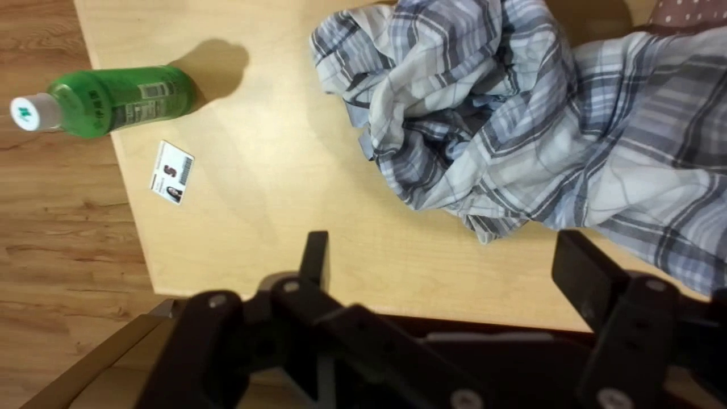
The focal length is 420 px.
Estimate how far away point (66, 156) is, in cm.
123.9
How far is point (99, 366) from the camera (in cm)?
101.6
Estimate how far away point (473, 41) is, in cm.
35.7
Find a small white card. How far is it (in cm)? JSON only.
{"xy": [171, 171], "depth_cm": 61.0}
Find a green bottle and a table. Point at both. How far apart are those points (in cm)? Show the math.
Green bottle: pixel (131, 96), depth ≈ 44.8 cm
Table: pixel (250, 226), depth ≈ 61.0 cm
Offset across the image ≈ 17.0 cm
Depth offset = 61.0 − 44.8 = 16.2 cm
Total distance = √(offset across the image² + depth offset²) = √(17.0² + 16.2²) = 23.5 cm
